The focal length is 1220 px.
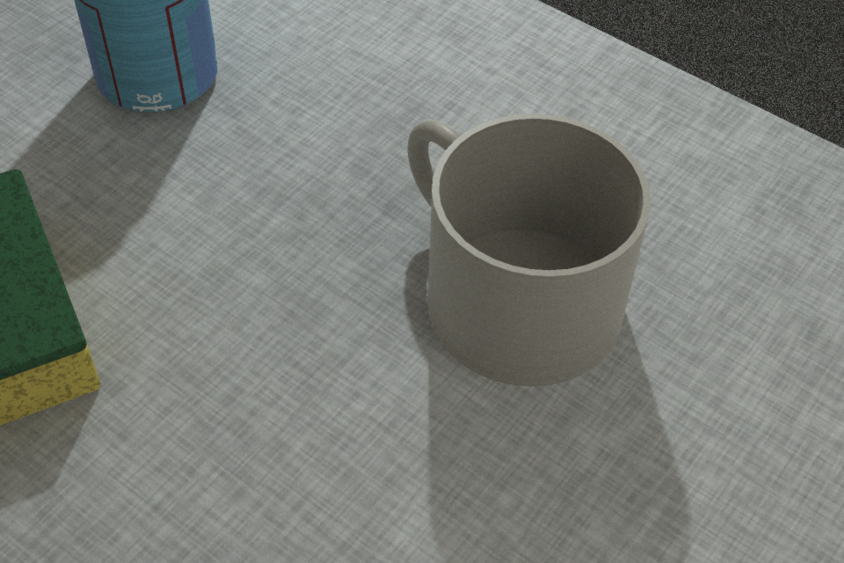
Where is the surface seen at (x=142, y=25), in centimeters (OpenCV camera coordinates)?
(-13.5, -12.4, 59.0)

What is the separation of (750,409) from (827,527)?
6.1cm

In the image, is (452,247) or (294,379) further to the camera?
(294,379)

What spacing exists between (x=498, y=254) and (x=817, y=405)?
16.0 cm

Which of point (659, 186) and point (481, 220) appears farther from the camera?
point (659, 186)

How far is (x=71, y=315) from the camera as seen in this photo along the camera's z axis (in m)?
0.51

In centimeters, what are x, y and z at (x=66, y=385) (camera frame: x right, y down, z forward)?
(-15.2, 4.5, 52.1)

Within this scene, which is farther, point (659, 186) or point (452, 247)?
point (659, 186)

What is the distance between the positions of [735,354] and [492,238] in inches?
4.95

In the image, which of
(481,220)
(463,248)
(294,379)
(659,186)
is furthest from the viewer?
(659,186)

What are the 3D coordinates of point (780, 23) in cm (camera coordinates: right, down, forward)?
(62.3, -44.9, 211.6)

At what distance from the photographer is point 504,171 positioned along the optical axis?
557mm

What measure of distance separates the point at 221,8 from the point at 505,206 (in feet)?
0.75

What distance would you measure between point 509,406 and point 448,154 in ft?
0.37

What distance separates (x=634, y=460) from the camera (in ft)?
1.70

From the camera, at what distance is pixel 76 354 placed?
51.1cm

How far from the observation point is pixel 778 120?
647 millimetres

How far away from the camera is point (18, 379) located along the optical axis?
50.4cm

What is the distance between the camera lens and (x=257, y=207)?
23.74 inches

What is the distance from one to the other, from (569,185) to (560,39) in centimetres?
15.5

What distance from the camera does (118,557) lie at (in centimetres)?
48.7

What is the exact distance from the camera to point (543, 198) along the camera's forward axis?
0.57 meters

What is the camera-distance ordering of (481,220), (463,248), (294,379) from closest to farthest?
(463,248), (294,379), (481,220)
